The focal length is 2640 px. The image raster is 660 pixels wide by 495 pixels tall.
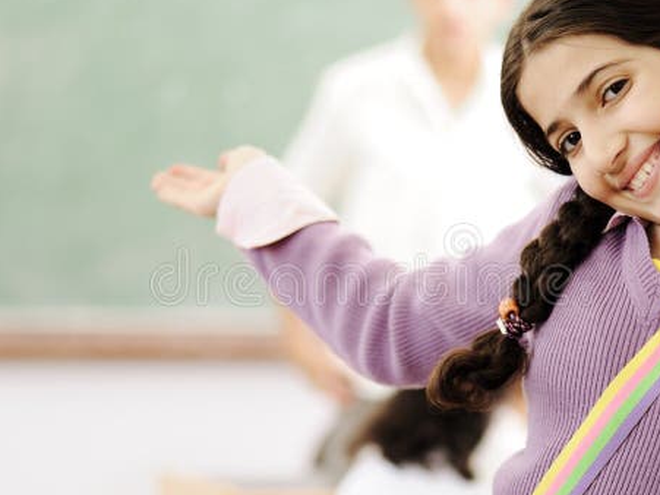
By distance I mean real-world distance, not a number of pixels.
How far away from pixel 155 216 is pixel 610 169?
4.35 metres

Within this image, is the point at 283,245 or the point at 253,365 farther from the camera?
the point at 253,365

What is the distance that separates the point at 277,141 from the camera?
639 centimetres

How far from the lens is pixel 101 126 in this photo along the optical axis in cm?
622

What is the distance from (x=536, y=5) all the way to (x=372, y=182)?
331cm

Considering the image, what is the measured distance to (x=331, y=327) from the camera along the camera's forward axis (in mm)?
2405

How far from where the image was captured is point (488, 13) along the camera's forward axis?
5.45 metres

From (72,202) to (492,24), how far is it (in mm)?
1234

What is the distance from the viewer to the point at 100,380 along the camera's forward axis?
619 cm

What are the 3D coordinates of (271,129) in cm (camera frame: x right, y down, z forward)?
(-14, -28, 638)

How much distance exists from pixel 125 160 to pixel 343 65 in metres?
0.74

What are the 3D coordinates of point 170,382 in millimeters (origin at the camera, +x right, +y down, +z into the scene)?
(-377, 320, 6244)

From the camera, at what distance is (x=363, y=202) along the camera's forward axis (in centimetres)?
541

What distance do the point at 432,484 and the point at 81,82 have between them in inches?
97.3

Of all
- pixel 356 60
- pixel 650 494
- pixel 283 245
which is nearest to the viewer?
pixel 650 494

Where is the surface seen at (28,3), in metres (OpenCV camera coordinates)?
(-0.70, -0.57, 6.17)

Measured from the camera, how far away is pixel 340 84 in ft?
18.3

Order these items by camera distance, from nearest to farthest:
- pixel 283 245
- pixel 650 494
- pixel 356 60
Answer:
1. pixel 650 494
2. pixel 283 245
3. pixel 356 60

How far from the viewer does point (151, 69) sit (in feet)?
20.5

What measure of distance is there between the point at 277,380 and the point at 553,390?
425 centimetres

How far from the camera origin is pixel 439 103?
17.9 feet

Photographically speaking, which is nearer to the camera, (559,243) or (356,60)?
(559,243)
